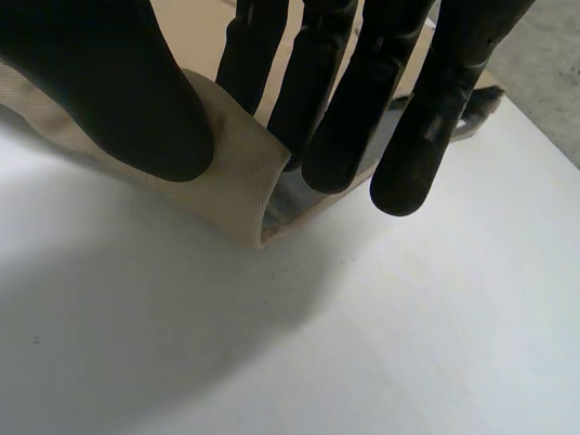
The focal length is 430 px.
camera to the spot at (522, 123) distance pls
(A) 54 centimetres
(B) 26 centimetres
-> (A)
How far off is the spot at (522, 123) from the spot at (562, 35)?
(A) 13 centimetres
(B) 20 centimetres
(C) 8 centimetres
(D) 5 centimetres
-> (A)
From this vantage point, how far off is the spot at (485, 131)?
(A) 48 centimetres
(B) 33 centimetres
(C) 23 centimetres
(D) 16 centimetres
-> (A)
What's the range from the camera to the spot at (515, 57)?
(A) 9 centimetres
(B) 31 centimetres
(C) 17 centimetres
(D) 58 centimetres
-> (D)
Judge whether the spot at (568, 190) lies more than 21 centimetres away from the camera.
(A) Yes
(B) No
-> (A)
